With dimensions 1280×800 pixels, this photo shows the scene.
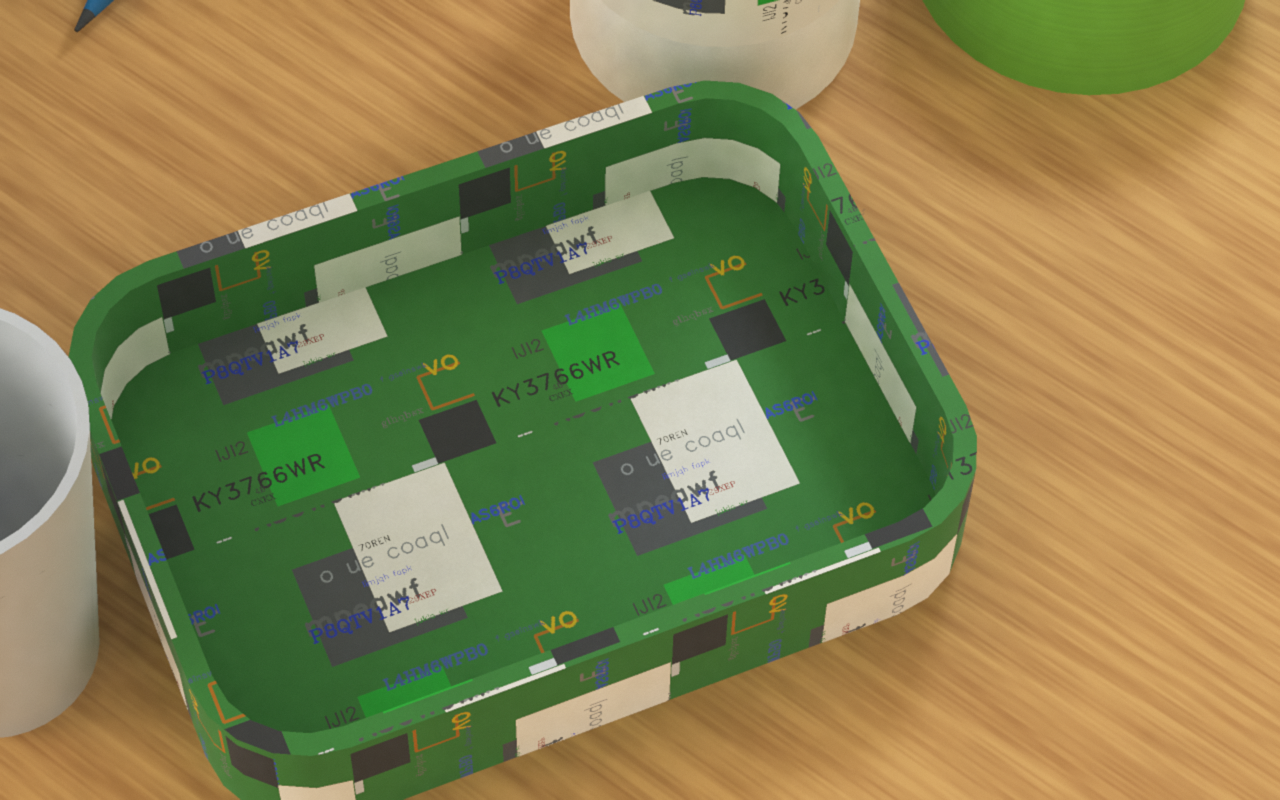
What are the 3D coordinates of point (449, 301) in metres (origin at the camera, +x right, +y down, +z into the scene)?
(-0.055, -0.028, 0.959)

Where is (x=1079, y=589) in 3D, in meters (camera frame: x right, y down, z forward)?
(0.121, 0.052, 0.917)

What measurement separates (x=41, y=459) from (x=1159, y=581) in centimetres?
30.5

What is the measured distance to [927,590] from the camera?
0.911m

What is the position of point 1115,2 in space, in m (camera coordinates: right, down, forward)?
(0.138, -0.115, 0.966)

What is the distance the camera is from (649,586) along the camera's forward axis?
912 millimetres

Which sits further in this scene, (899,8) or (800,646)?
(899,8)

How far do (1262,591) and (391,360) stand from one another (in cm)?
25.2

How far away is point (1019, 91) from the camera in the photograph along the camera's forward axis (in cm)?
100.5

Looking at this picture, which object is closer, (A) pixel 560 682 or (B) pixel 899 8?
(A) pixel 560 682

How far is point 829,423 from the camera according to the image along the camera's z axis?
3.084 feet

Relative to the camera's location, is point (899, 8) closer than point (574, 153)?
No

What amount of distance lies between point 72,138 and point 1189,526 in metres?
0.347

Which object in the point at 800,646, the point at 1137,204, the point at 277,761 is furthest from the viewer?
the point at 1137,204

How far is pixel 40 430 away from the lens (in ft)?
2.802

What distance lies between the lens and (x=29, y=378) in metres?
0.838

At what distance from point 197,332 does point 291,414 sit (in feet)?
0.120

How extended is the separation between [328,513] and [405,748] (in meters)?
0.092

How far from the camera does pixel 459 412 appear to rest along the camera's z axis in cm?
94.0

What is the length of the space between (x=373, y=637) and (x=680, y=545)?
0.290 ft

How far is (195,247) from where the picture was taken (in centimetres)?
92.1

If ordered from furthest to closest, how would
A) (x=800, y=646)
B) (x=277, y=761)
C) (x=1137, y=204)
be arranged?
1. (x=1137, y=204)
2. (x=800, y=646)
3. (x=277, y=761)

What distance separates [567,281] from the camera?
3.161 feet
